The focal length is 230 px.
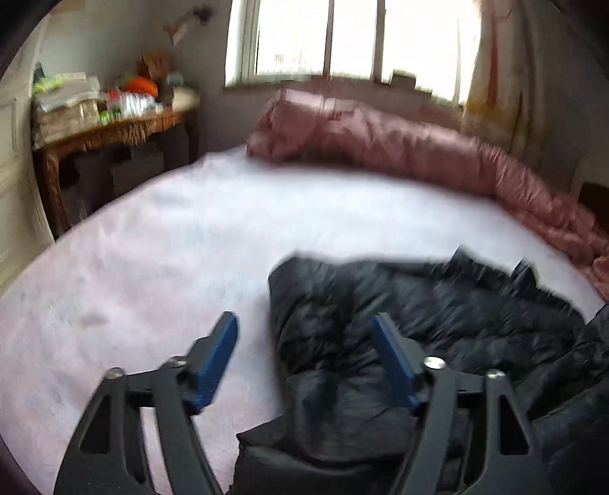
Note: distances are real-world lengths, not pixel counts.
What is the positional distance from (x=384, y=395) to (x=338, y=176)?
595 millimetres

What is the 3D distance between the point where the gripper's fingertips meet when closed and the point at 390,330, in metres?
0.052

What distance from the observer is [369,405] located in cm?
12.3

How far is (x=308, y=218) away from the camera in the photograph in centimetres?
40.3

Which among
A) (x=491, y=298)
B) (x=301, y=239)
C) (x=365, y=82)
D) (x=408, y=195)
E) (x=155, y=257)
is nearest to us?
(x=491, y=298)

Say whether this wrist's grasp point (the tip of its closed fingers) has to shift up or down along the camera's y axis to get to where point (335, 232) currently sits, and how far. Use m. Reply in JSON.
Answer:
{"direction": "up", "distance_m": 0.072}

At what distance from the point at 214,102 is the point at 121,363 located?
4.420 feet

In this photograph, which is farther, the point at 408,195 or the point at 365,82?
the point at 365,82

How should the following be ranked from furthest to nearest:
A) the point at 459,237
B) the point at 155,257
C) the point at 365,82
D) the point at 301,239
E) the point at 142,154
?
the point at 142,154 → the point at 365,82 → the point at 459,237 → the point at 301,239 → the point at 155,257

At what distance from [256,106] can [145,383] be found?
4.188ft

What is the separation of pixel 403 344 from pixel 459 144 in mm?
949

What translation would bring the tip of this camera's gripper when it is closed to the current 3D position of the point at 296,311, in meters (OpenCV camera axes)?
(-0.006, 0.007, 0.041)

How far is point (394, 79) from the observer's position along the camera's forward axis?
2.724 feet

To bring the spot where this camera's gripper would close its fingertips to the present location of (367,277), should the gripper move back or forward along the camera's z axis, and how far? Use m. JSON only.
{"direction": "forward", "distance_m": 0.095}

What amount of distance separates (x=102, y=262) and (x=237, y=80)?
1.318 metres

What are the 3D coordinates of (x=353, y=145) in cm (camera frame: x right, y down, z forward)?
(16.2, -36.6, 70.6)

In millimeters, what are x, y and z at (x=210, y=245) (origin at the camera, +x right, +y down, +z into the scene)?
(-132, -15, 311)

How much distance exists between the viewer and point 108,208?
39.2 cm

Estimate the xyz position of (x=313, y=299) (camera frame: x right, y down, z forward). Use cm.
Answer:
(0.7, 3.4, 17.9)

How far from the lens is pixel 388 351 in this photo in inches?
3.45

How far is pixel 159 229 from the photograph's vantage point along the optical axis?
335 mm

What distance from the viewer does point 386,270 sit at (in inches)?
9.99

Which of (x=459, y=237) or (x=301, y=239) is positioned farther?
(x=459, y=237)

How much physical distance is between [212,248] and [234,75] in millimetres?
1293

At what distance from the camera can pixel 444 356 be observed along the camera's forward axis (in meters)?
0.160

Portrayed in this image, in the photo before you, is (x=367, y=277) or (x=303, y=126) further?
(x=303, y=126)

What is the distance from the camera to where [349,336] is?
18.2cm
